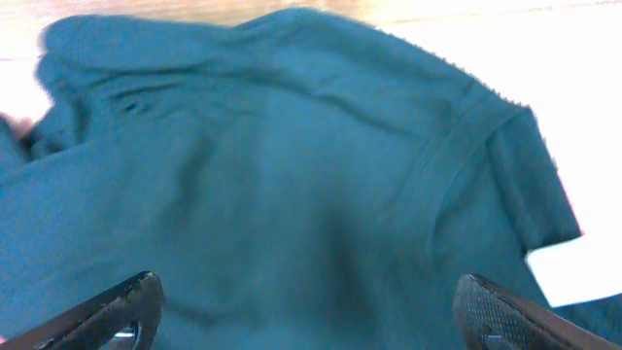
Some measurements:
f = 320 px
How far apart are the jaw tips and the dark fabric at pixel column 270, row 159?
~152mm
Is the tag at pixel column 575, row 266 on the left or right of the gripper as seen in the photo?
Right
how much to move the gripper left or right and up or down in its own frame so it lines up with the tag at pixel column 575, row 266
Right by 150mm, down by 49mm
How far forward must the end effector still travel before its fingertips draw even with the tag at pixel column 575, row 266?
~67mm
